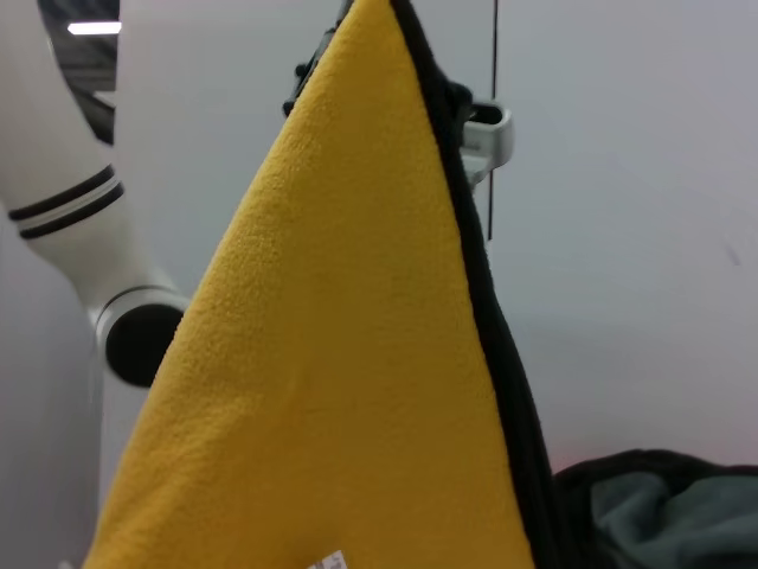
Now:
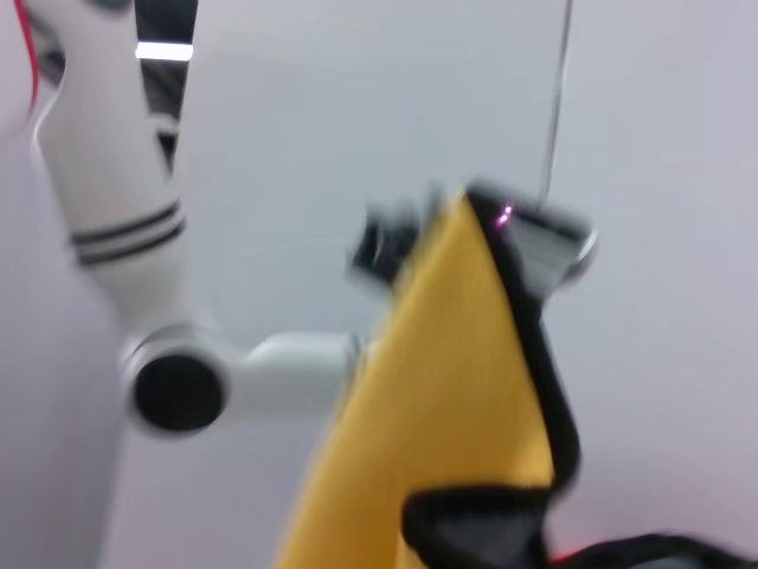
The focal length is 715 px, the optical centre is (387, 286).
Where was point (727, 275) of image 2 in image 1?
[696, 192]
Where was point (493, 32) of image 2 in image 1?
out of view
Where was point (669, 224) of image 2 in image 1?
[635, 145]
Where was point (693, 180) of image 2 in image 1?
[656, 98]
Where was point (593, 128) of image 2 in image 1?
[552, 53]
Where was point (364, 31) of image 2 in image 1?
out of view
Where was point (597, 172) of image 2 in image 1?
[558, 98]
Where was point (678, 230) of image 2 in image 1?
[643, 151]
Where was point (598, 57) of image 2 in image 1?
out of view
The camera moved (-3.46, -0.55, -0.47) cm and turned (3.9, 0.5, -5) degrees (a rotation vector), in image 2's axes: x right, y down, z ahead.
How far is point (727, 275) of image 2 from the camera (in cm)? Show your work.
Match in image 1: (696, 192)
Lens distortion: small
With the camera's turn undone = (696, 192) rotated by (-3.9, -0.5, 5) degrees = (692, 268)
Parallax in x = 692 − 727 = -35 px
Pixels from centre = 692 − 387 = 305 px
Depth = (focal length × move right − pixels from centre × move ahead) ÷ parallax = (715 × (-3.46) − 305 × (-0.47)) ÷ (-35) = (-2473.9 − (-143.35)) ÷ (-35) = -2330.55 ÷ (-35) = 66.6 cm
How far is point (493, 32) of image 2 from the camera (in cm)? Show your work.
Match in image 1: out of view, so can't triangulate
Estimated depth ≈ 72.3 cm
